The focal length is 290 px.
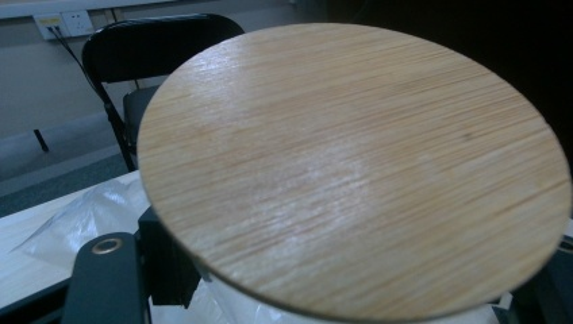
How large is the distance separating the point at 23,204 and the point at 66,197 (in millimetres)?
1252

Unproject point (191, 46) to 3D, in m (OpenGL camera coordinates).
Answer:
(-0.281, 0.341, -0.859)

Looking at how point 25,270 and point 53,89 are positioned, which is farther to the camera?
point 53,89

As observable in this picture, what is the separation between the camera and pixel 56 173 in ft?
4.815

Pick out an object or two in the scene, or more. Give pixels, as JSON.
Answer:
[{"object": "round wooden disc", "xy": [352, 168]}]

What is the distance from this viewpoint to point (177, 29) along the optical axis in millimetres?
816

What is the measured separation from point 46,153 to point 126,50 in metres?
1.187

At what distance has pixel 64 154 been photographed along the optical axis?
1.568 metres

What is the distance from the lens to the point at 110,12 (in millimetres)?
1236

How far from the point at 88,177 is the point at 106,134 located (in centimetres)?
38.1

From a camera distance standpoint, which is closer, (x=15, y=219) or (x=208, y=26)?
(x=15, y=219)

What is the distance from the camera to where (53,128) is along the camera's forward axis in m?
1.745

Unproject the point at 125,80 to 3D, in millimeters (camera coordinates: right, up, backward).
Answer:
(-467, 237, -841)

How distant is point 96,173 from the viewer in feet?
4.815

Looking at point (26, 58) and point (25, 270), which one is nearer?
point (25, 270)

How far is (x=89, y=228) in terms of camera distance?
0.365 metres

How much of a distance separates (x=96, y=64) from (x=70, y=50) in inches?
23.12

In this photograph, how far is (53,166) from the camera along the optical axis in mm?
1489
